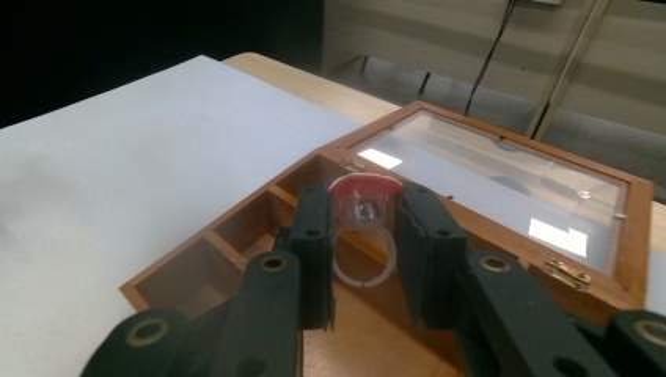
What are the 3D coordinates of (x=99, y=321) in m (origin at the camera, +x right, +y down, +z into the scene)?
(-0.173, 0.099, 0.252)

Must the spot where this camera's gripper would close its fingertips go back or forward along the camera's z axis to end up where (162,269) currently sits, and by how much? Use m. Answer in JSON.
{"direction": "forward", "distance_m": 0.116}

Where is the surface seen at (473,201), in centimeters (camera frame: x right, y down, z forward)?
(13.4, 1.2, 32.1)

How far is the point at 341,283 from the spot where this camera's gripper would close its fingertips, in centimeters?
16.9

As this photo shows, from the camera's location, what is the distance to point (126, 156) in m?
0.399

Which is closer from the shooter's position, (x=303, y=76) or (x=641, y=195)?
(x=641, y=195)

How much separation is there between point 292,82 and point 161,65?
19.58 inches

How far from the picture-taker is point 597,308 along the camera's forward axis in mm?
209

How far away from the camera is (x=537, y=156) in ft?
1.178

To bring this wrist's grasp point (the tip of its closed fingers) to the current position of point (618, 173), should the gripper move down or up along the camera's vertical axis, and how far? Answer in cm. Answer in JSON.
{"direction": "up", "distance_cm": 2.4}

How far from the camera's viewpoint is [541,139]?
1.403 metres

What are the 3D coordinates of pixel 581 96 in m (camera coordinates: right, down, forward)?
(0.902, -0.334, 1.218)

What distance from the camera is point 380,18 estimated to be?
1.503m

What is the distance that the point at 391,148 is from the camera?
1.152 feet

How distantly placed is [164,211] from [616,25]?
1391 mm

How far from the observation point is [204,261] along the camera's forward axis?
0.257m

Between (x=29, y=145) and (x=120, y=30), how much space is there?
470 mm

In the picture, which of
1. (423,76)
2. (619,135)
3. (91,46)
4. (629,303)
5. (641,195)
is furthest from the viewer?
(423,76)

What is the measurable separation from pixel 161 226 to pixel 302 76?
37.3 centimetres

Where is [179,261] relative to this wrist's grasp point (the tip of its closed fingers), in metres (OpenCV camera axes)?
(-0.115, 0.042, 0.125)

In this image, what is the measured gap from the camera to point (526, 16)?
1180mm

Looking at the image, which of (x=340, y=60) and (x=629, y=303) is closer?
(x=629, y=303)

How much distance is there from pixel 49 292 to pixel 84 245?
0.047m

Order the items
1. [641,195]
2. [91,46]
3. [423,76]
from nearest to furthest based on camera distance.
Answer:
[641,195] → [91,46] → [423,76]

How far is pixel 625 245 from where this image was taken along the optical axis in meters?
0.248

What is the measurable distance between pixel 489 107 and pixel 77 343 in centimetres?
184.1

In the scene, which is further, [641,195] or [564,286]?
[641,195]
